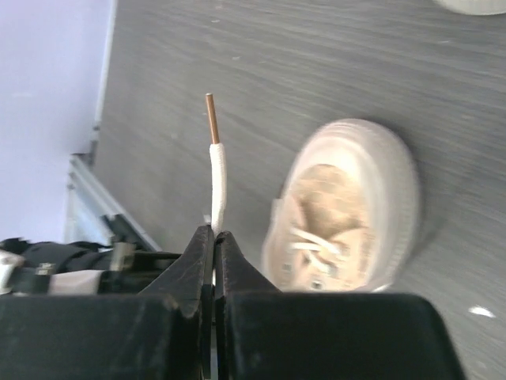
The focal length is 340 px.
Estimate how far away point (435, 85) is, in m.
0.235
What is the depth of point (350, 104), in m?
0.280
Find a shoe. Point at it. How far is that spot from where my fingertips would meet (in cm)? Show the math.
Where the fingertips would meet: pixel (215, 236), depth: about 14.9 cm
Shoe: pixel (339, 241), depth: about 24.6 cm
Forward = object depth - fingertip depth = 24.6 - 14.9 = 9.7 cm
Right of the fingertips: about 8.7 cm
Down from the fingertips: about 1.5 cm
Straight-line distance = sqrt(forward^2 + right^2 + down^2) = sqrt(9.7^2 + 8.7^2 + 1.5^2) = 13.1 cm
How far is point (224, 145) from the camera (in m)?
0.389
